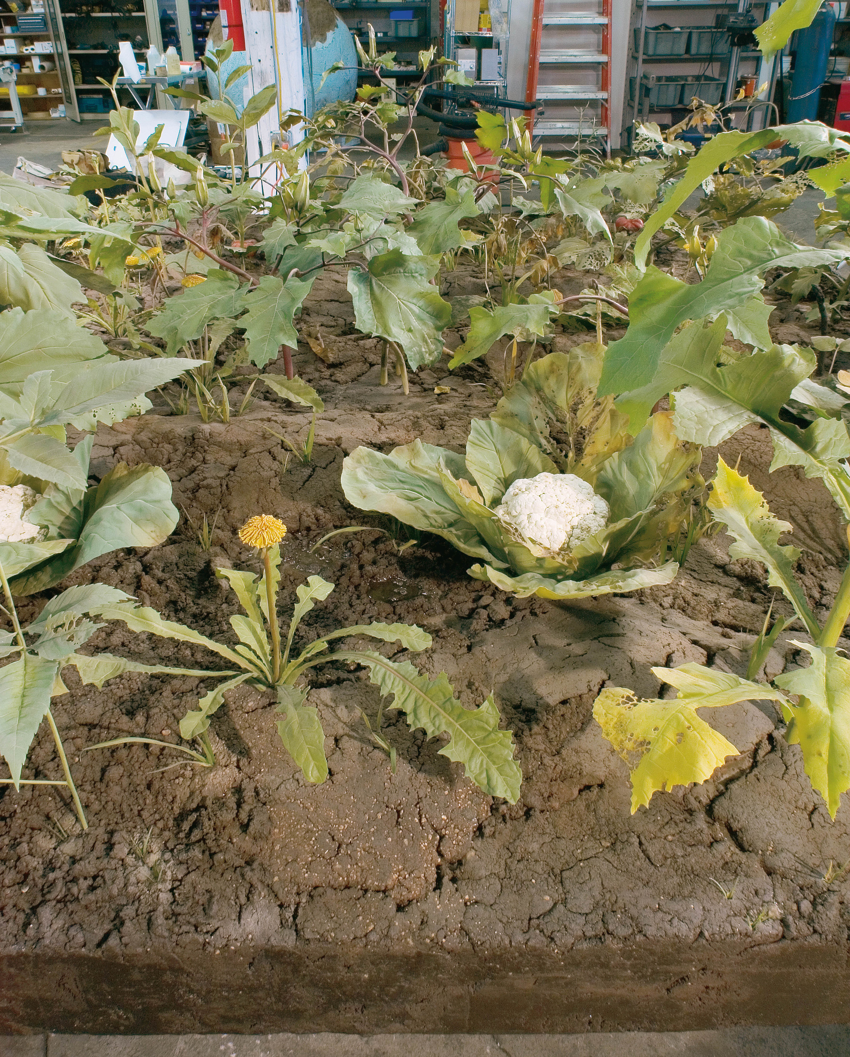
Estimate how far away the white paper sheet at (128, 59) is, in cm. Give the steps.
Edge pixels: (122, 41), (135, 83)
Real span ≈ 25.8 cm
Span in the image = √((135 − 122)² + (83 − 41)²) = 44 px
Focal length ≈ 750 px
Distance = focal length × real span / span in the image = 750 × 25.8 / 44 = 439.8 cm
